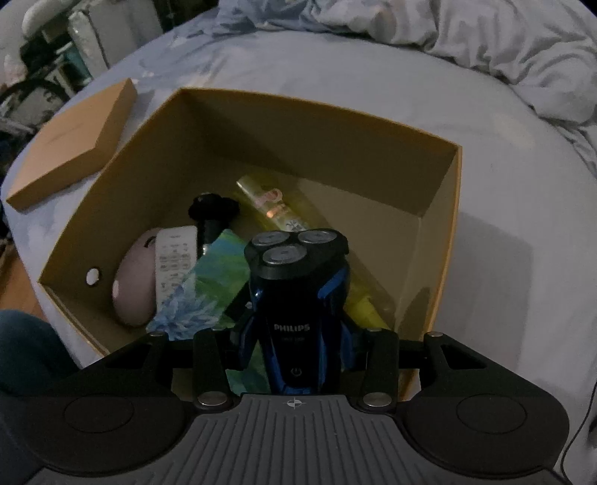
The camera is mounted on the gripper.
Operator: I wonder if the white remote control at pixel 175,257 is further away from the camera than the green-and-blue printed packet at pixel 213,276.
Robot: yep
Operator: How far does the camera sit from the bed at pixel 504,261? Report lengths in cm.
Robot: ~26.2 cm
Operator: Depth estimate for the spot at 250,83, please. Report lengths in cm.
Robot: ~44.7 cm
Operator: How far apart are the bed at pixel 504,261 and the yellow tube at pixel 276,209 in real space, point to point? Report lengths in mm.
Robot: ~267 mm
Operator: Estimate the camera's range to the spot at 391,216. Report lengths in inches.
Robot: ~11.5 in
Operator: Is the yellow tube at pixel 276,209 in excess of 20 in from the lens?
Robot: nope
